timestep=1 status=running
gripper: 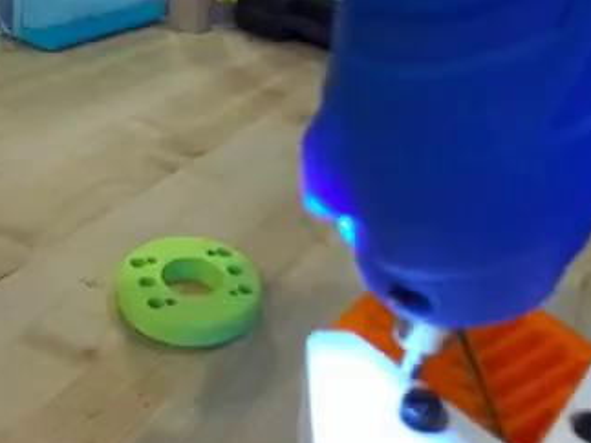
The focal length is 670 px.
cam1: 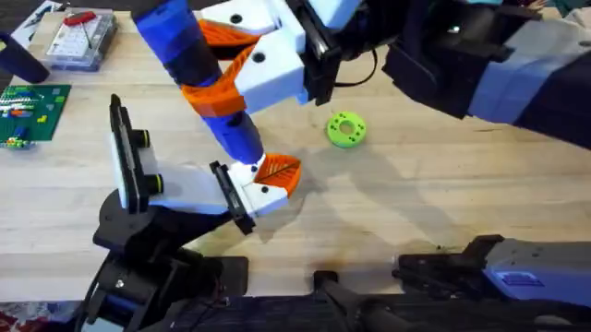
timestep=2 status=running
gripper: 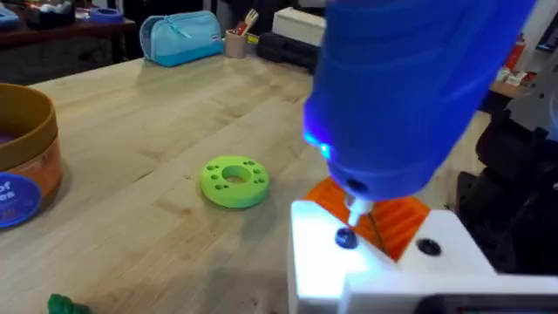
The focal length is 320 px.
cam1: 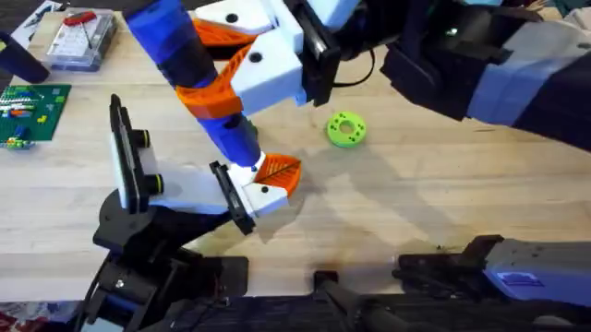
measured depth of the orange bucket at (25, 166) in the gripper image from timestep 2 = 0.300 meters
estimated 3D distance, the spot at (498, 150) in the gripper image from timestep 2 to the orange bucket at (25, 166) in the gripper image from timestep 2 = 0.516 meters
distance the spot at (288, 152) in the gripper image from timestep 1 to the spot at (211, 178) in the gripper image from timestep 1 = 0.096 meters
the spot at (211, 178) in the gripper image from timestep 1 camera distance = 0.563 meters
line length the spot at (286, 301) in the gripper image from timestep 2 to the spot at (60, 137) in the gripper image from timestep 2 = 0.386 meters
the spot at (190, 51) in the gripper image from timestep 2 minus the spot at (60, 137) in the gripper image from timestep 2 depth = 0.310 meters
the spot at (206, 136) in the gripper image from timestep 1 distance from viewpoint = 0.626 meters
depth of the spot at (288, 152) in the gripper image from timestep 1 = 0.629 meters
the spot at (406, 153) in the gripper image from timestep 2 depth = 0.110 meters
